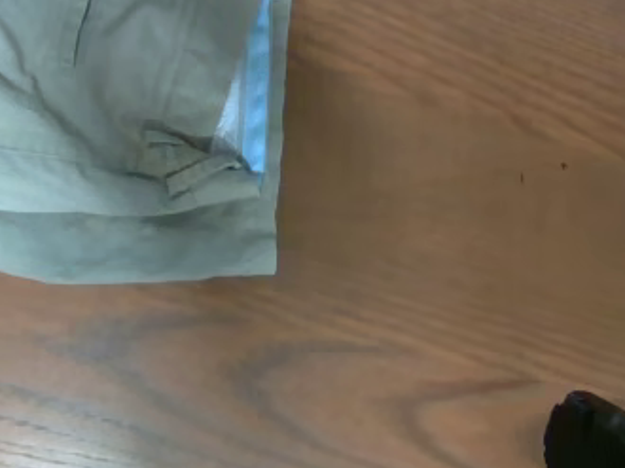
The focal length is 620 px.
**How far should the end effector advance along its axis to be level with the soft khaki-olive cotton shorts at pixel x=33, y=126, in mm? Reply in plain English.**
Only counting the approach direction, the soft khaki-olive cotton shorts at pixel x=33, y=126 is forward of the fingertip plane by 266 millimetres.

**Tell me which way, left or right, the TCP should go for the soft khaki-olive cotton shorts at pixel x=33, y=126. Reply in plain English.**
For alignment with the soft khaki-olive cotton shorts at pixel x=33, y=126, the direction of travel is left.

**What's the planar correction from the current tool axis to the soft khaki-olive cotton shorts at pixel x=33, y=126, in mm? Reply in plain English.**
The alignment correction needed for the soft khaki-olive cotton shorts at pixel x=33, y=126 in the end effector's frame is 131 millimetres to the left and 40 millimetres down.

